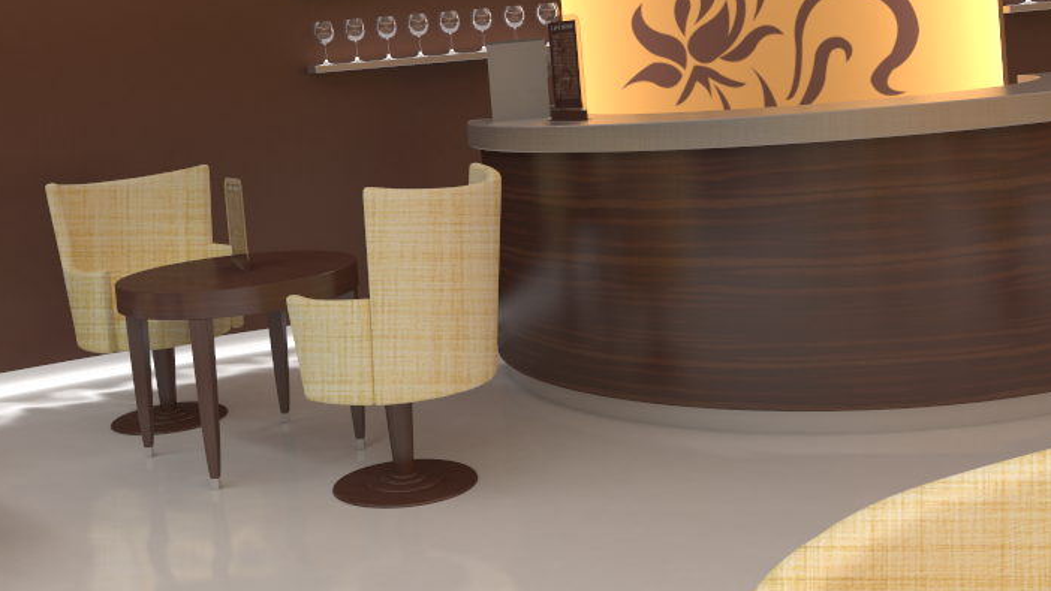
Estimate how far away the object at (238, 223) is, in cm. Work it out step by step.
Edge pixels: (231, 177), (241, 269)
Actual size ≈ 33.7 cm
Apparent size = sqrt((241 - 231)^2 + (269 - 177)^2) = 93 px
Focal length ≈ 1330 px
Depth = focal length * actual size / apparent size = 1330 * 33.7 / 93 = 481.9 cm
